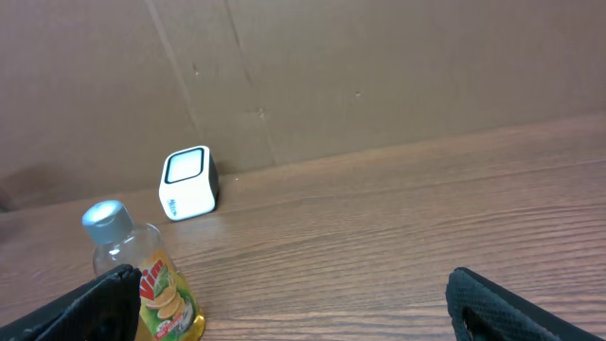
Work out how far the gripper fingertips are from the bottle located at x=129, y=242. [cm] Digits only. -> 21.8
